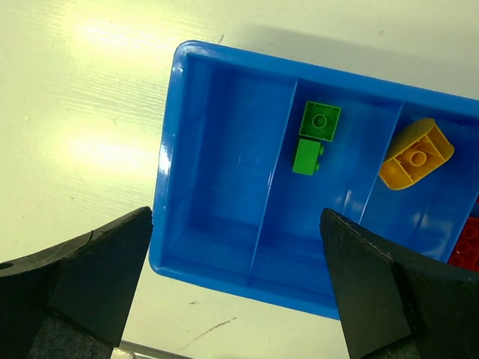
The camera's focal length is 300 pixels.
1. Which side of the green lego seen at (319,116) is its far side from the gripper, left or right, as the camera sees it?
right
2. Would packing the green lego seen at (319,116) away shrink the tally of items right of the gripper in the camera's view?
yes
